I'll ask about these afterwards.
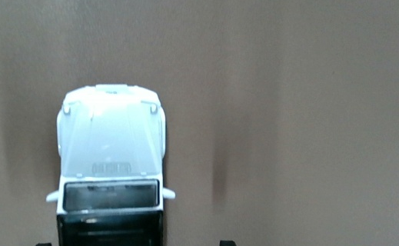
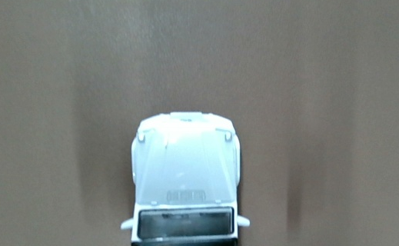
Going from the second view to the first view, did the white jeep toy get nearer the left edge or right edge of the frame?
Left edge
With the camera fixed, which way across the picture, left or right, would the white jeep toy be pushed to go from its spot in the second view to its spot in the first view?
Left
